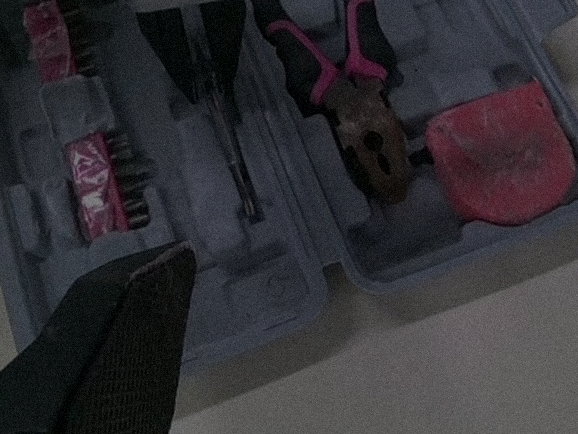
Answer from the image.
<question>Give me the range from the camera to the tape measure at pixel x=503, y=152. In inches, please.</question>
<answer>approx. 9.2 inches</answer>
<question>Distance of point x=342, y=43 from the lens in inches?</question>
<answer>approx. 10.7 inches</answer>
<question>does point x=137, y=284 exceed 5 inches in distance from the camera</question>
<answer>no</answer>
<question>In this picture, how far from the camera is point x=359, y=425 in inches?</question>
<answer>approx. 8.8 inches</answer>
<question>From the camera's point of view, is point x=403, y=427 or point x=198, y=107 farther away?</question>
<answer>point x=198, y=107</answer>
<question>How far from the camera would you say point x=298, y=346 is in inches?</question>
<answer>approx. 9.2 inches</answer>
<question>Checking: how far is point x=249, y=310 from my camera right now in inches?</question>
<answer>approx. 9.1 inches</answer>
